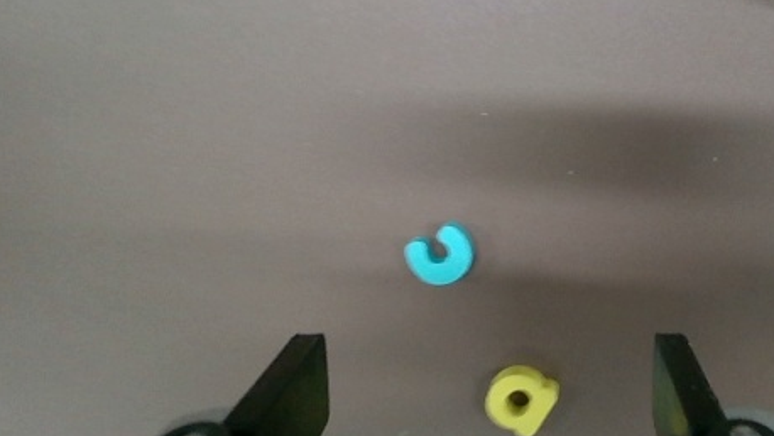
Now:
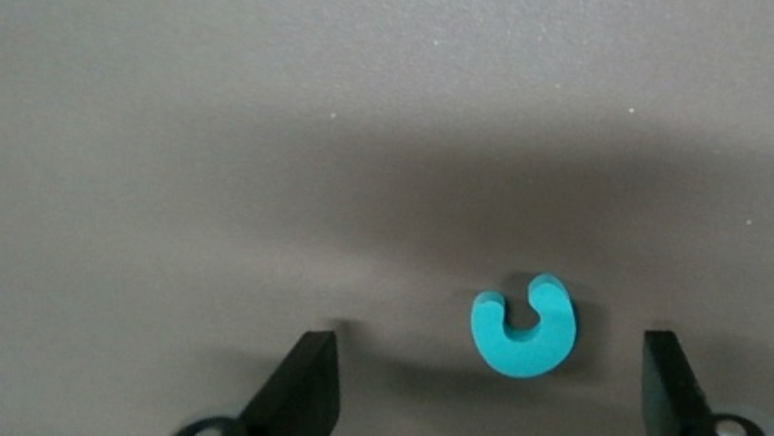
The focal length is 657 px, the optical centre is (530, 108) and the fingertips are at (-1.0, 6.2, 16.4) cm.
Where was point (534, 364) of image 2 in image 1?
[449, 275]
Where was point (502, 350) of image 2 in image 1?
[427, 269]
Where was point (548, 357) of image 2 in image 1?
[457, 270]
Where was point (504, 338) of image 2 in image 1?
[428, 262]
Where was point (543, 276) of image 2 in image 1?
[449, 222]
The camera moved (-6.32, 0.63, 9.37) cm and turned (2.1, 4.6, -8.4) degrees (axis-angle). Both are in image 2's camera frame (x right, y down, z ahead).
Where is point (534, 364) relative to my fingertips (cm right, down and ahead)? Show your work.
In image 1: (449, 275)
Lens distortion: small
With the camera's turn undone = (449, 275) rotated by (-2.1, -4.6, 8.4) degrees = (368, 286)
Shift in x = 368 - 534 = -166 px
Pixels from centre = 368 - 530 = -162 px
Depth = (focal length * move right - pixels from centre * move ahead) / shift = (657 * (-6.32) - (-162) * 9.37) / (-166) = (-4152.24 - (-1517.94)) / (-166) = -2634.3 / (-166) = 15.9 cm
Right of the camera = (x - centre x) * depth / focal length = (534 - 530) * 15.9 / 657 = 0.1 cm
Down from the camera = (y - centre y) * depth / focal length = (364 - 108) * 15.9 / 657 = 6.2 cm
Offset = (right, down, depth) - fingertips = (0.1, 6.2, 15.9) - (-1.0, 6.2, 16.4) = (1.1, 0.0, -0.5) cm
If I closed now, would that point be between the fingertips? yes
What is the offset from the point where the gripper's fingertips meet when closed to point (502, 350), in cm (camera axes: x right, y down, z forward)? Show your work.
In image 1: (427, 269)
Lens distortion: small
With the camera's turn undone = (427, 269) rotated by (-2.1, -4.6, 8.4) degrees = (346, 277)
Shift in x = 346 - 502 = -156 px
Pixels from centre = 346 - 530 = -184 px
Depth = (focal length * move right - pixels from centre * move ahead) / shift = (657 * (-6.32) - (-184) * 9.37) / (-156) = (-4152.24 - (-1724.08)) / (-156) = -2428.16 / (-156) = 15.6 cm
Right of the camera = (x - centre x) * depth / focal length = (502 - 530) * 15.6 / 657 = -0.7 cm
Down from the camera = (y - centre y) * depth / focal length = (350 - 108) * 15.6 / 657 = 5.7 cm
Offset = (right, down, depth) - fingertips = (-0.7, 5.7, 15.6) - (-1.0, 6.2, 16.4) = (0.3, -0.5, -0.8) cm
If I closed now, would that point be between the fingertips? yes
